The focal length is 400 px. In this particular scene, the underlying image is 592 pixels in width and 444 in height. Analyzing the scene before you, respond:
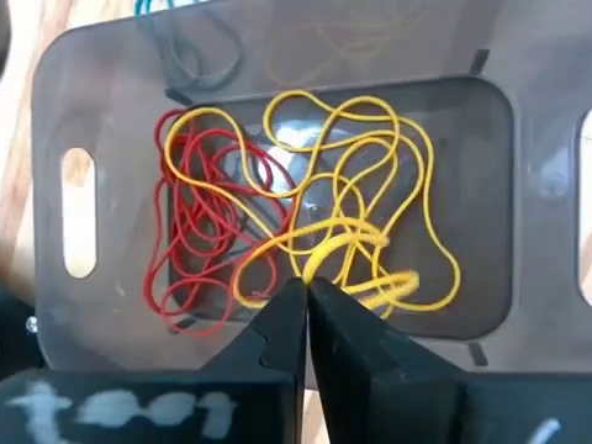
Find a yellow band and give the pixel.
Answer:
(320, 254)

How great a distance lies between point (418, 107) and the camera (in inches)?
7.53

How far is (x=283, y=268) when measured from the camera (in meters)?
0.209

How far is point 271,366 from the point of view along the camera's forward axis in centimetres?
6.0

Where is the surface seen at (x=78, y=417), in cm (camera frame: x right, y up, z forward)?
(-2.0, -1.8, 3.4)

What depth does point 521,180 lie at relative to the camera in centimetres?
18.1

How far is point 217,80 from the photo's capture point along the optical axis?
219 millimetres

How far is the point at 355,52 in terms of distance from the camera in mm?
198

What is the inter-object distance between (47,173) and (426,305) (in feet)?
0.801

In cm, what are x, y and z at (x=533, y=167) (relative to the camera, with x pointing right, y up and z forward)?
(10.3, 2.4, 17.9)

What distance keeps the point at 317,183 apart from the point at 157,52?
124 millimetres

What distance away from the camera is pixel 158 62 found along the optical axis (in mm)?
228

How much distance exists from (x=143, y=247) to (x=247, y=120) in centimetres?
9.8

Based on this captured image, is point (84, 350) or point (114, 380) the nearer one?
point (114, 380)

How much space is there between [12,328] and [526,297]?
0.283 meters

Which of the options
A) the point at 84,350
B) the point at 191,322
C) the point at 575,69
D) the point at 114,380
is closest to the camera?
the point at 114,380

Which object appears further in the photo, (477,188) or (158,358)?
(158,358)

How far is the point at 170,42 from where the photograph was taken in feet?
0.741
